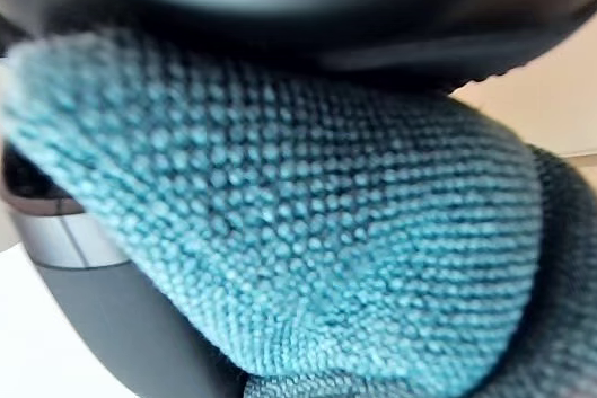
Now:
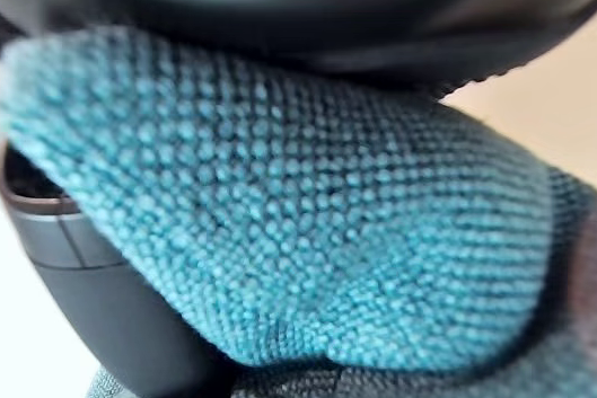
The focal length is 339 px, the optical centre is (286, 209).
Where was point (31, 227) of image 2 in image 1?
on the gripper
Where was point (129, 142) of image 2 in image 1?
moved
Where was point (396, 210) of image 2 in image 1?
moved
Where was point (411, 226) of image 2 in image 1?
moved
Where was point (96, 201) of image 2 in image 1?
moved
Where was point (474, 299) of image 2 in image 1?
moved
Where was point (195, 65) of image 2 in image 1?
moved
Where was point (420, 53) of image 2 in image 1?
on the gripper
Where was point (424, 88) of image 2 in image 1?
on the gripper
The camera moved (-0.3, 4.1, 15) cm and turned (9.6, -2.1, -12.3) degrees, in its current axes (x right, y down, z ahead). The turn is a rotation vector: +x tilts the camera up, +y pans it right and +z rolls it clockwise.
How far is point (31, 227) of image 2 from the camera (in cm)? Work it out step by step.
In image 1: it moves with the camera, so can't triangulate
Depth ≈ 6.1 cm
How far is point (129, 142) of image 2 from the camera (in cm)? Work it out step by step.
In image 1: it moved, so can't triangulate
Depth ≈ 4.7 cm
